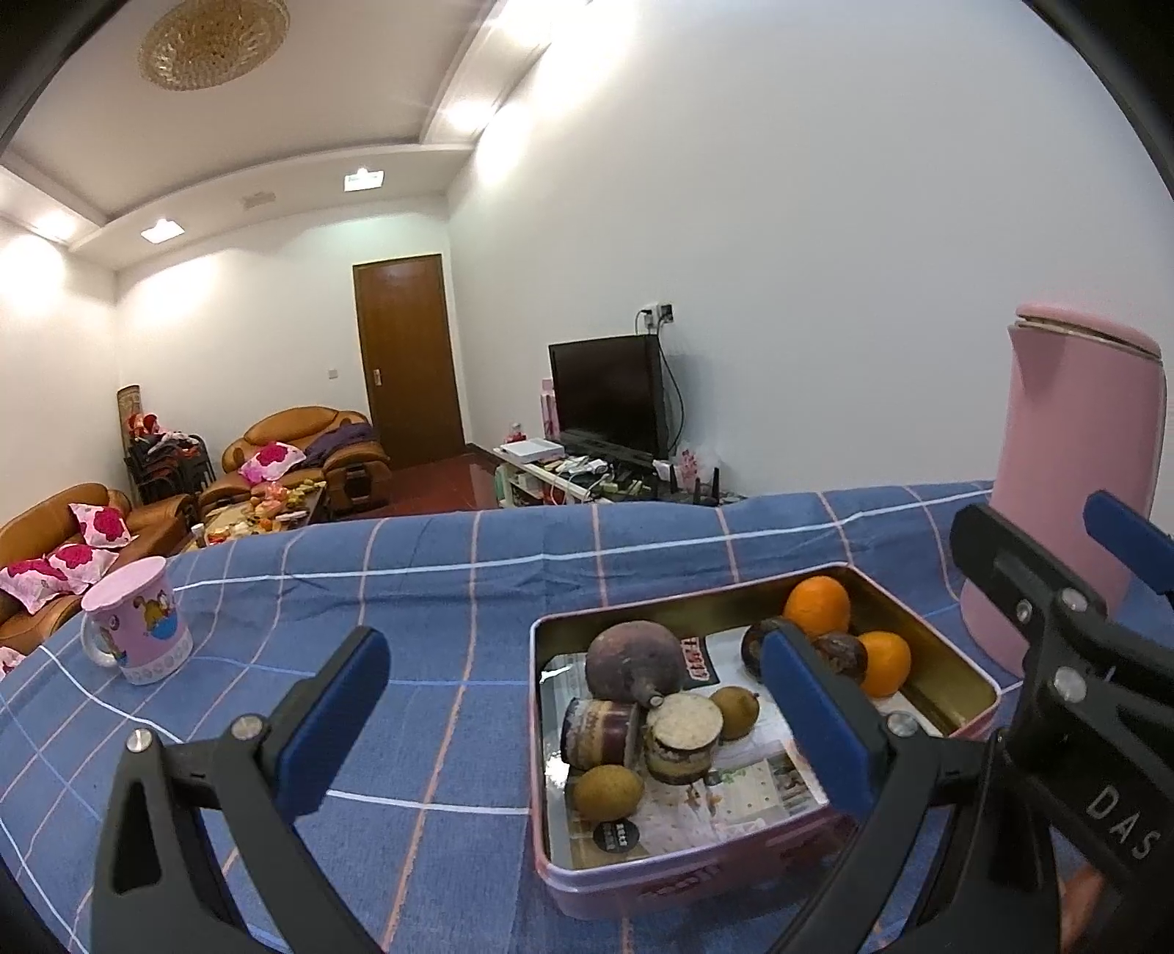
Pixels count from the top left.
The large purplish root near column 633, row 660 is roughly 4.9 cm across.
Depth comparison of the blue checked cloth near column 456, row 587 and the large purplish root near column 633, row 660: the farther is the blue checked cloth.
